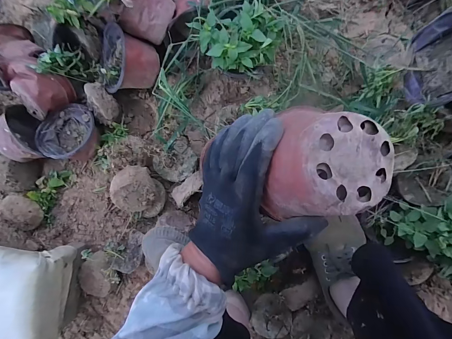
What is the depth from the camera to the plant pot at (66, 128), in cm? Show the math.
Edges: (34, 137), (98, 136)
Actual size across the line of sight ≈ 12.2 cm
Size in pixels = √((98 - 34)² + (137 - 136)²) = 64 px
Focal length ≈ 260 px
Depth = focal length · actual size / size in pixels = 260 · 12.2 / 64 = 49.6 cm
